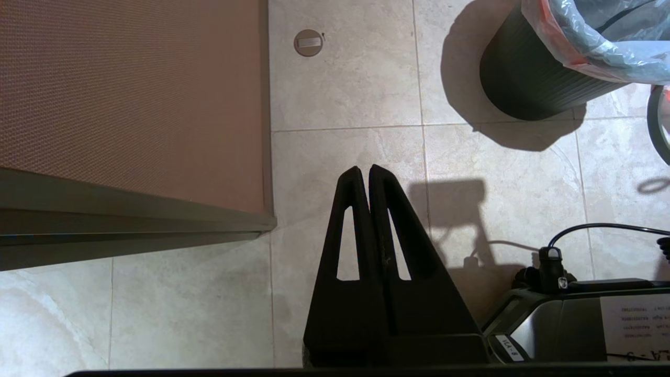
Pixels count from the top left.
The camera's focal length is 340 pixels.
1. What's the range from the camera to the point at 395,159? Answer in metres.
0.681 m
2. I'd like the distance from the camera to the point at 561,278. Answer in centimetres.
43.2 cm
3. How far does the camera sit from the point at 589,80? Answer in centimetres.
47.9 cm
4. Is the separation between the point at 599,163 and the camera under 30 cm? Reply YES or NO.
NO
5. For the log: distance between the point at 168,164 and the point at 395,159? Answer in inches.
19.3 in
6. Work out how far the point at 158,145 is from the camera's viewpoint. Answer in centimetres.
25.1 cm
